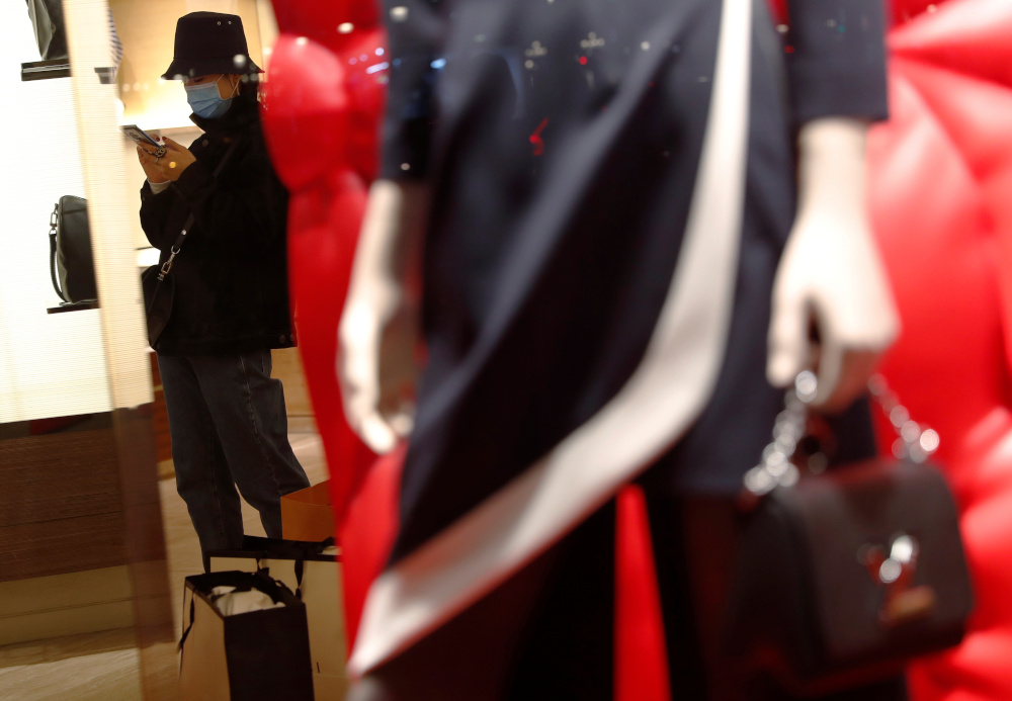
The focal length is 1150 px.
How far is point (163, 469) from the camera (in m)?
3.260
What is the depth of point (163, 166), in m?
2.993
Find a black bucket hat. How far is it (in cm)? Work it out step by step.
Position in the image: (209, 47)
Opposite edges: (173, 51), (245, 42)
Size in the image = √((245 − 173)² + (51 − 42)²) = 73 px
Real size ≈ 18.0 cm
Depth = focal length × real size / size in the image = 1150 × 18.0 / 73 = 283.6 cm
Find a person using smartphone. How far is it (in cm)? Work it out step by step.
Position in the image: (223, 287)
Opposite edges: (206, 12), (235, 546)
Size in the image = √((235 − 206)² + (546 − 12)²) = 535 px
Real size ≈ 139.2 cm
Depth = focal length × real size / size in the image = 1150 × 139.2 / 535 = 299.2 cm
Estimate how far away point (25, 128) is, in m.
3.274
